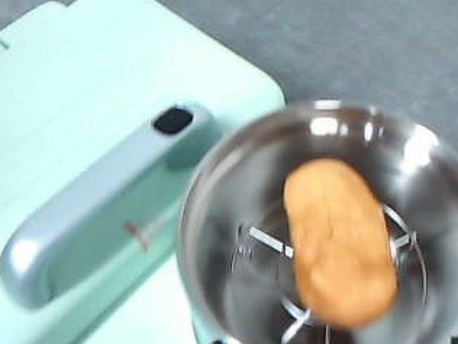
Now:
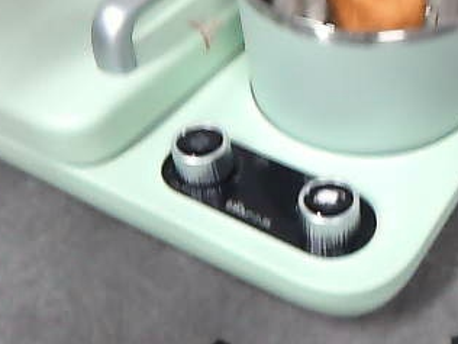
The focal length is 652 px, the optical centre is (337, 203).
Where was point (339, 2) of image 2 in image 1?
[298, 273]
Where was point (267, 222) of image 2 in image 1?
out of view
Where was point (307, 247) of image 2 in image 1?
out of view
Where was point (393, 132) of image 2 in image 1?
out of view
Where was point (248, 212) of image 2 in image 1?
out of view
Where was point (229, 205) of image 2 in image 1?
out of view
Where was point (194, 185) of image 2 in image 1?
out of view
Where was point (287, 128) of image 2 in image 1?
out of view
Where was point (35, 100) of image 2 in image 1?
out of view
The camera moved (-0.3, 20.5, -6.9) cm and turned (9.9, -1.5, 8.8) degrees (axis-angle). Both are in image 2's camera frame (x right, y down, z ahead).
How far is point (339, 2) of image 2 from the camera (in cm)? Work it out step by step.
In image 1: (298, 273)
Lens distortion: small
Corrected for the turn = (298, 273) rotated by (-9.9, 1.5, -8.8) degrees = (334, 394)
Shift in y = 394 - 2 = 392 px
Pixels from centre = 394 - 203 = 191 px
Depth = (focal length * move down - pixels from centre * move ahead) / shift = (652 * 20.5 - 191 * (-6.9)) / 392 = (13366 - (-1317.9)) / 392 = 14683.9 / 392 = 37.5 cm
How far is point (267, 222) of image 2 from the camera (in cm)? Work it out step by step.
In image 1: out of view, so can't triangulate
Depth by eye ~ 35.4 cm
